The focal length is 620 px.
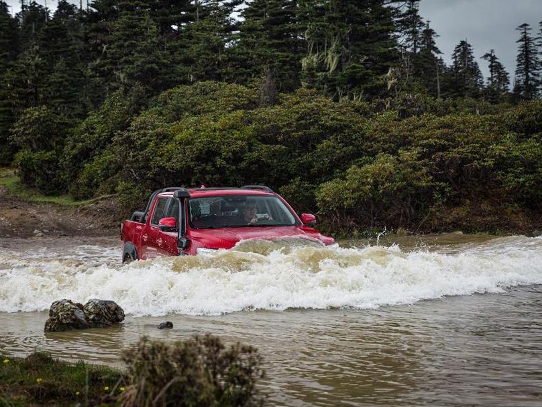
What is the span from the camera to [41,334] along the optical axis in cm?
644

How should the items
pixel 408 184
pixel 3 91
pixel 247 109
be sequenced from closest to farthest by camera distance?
1. pixel 408 184
2. pixel 247 109
3. pixel 3 91

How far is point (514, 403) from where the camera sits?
3828 millimetres

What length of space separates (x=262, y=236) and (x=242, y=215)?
0.89 meters

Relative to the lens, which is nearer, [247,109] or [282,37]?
[247,109]

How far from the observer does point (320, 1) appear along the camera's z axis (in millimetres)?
38899

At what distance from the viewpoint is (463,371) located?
4.62 meters

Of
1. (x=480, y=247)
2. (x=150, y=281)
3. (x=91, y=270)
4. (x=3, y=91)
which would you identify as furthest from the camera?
(x=3, y=91)

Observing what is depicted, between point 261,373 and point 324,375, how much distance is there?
0.48 meters

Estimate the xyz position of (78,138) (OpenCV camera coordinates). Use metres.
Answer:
(-11.77, -3.99, 37.38)

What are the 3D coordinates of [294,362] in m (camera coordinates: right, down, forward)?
(0.19, 1.27, 4.96)

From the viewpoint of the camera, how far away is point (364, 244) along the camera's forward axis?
19.2 meters

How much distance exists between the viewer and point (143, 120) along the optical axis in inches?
1059

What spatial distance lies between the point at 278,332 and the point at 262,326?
423 mm

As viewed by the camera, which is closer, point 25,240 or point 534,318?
point 534,318

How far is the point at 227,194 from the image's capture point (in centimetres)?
971

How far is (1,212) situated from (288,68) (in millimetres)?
19443

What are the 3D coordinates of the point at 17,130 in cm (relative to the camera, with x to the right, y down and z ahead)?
(-1658, -475, 3989)

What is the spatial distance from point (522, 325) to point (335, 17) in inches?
1280

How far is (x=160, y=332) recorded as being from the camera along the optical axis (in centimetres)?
635

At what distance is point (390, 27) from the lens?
38596mm

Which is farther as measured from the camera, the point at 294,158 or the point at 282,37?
the point at 282,37

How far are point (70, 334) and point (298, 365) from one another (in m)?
2.80
